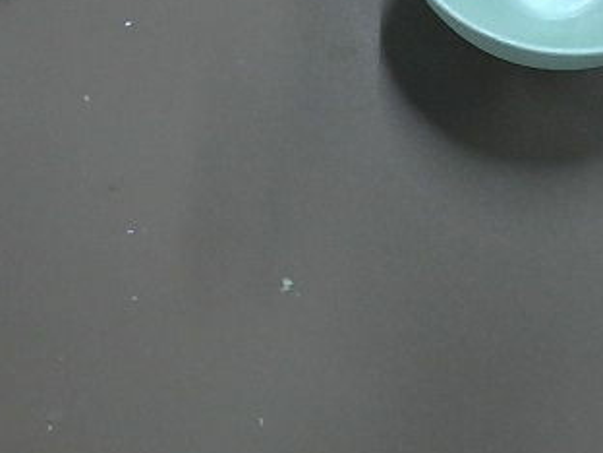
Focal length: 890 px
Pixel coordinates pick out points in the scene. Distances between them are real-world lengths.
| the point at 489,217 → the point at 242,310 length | 10.5 cm |
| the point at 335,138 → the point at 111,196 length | 9.7 cm |
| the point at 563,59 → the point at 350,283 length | 11.9 cm |
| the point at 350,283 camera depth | 35.5 cm |
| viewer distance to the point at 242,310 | 36.0 cm |
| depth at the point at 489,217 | 35.2 cm |
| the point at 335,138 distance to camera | 36.9 cm |
